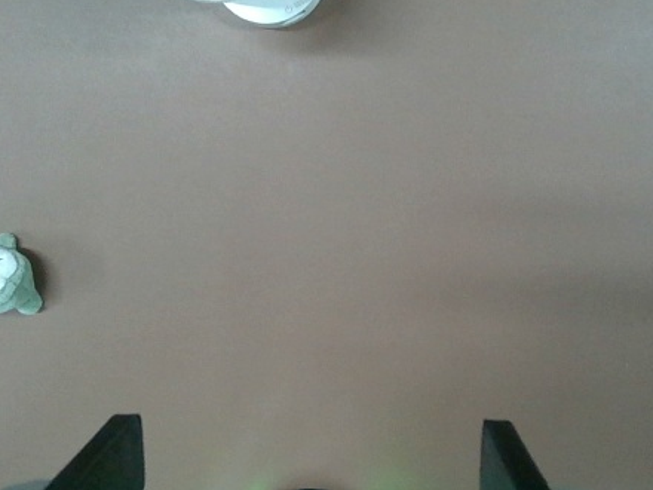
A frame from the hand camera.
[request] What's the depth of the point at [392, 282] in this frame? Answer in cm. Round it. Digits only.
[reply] 67
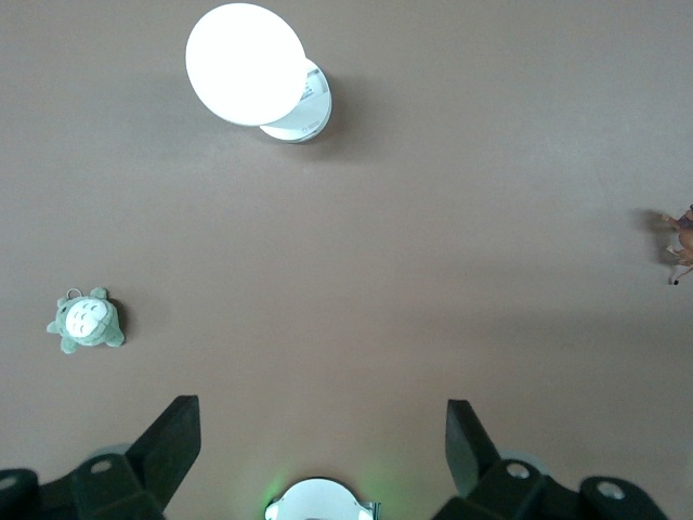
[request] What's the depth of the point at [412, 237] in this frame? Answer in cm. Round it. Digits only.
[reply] 65
